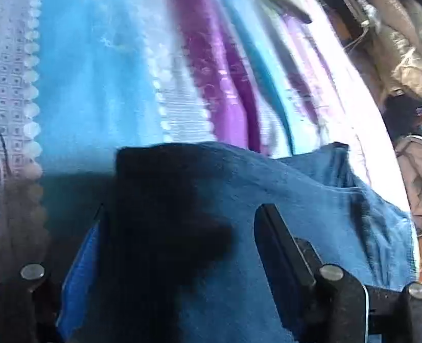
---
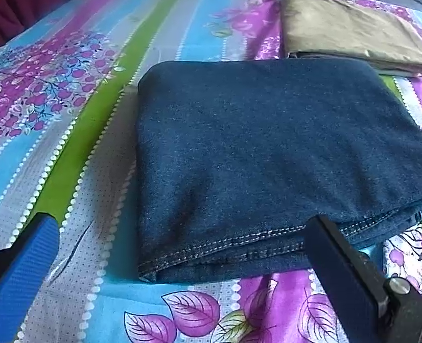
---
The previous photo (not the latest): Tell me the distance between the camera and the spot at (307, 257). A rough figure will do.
0.09 meters

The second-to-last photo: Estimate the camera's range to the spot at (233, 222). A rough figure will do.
0.13 meters

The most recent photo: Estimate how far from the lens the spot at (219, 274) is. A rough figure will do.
0.26 meters

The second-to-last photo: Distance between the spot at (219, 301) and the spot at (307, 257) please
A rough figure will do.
0.05 meters

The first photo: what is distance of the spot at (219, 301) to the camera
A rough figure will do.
0.12 meters

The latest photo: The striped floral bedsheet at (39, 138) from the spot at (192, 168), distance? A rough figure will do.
0.23 meters

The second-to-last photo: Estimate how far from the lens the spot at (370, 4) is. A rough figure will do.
1.50 meters

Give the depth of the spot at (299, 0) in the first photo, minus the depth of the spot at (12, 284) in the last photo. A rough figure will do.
0.46 meters

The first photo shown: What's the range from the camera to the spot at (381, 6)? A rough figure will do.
1.49 meters

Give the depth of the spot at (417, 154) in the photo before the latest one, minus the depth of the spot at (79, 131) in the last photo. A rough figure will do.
0.86 meters

